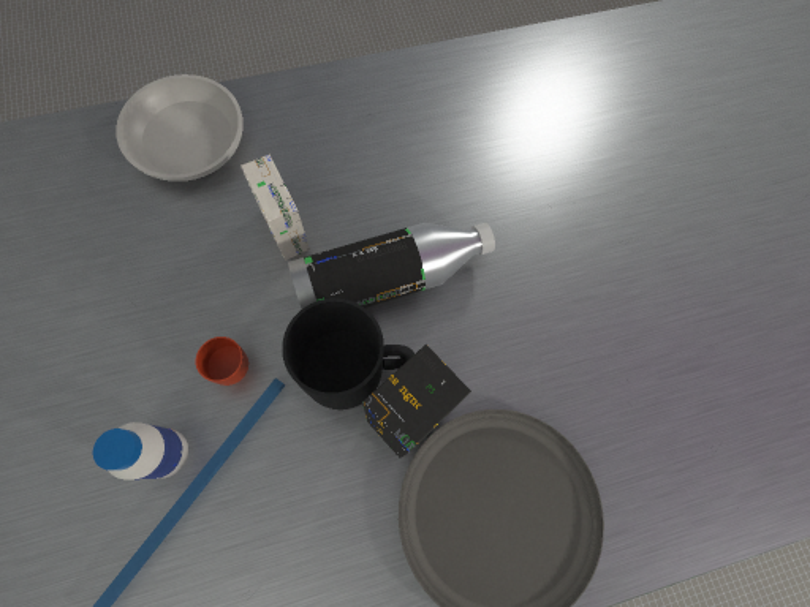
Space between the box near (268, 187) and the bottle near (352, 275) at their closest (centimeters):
2
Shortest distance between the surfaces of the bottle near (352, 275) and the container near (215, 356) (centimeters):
6
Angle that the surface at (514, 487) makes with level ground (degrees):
0
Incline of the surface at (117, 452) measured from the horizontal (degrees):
0
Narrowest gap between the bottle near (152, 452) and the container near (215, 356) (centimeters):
5
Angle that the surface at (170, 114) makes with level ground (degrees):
1
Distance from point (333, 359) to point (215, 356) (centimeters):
11
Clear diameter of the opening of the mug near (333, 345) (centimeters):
7
